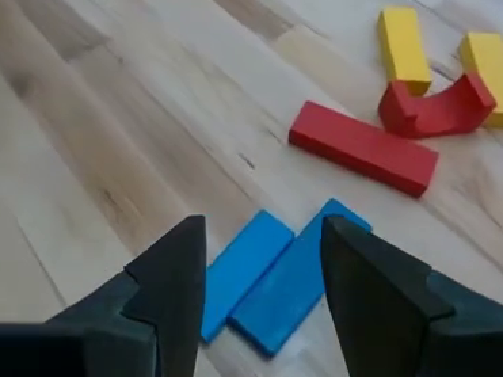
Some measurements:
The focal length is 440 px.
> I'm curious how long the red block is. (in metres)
0.090 m.
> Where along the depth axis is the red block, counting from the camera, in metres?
0.275 m.
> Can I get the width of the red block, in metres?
0.031 m.
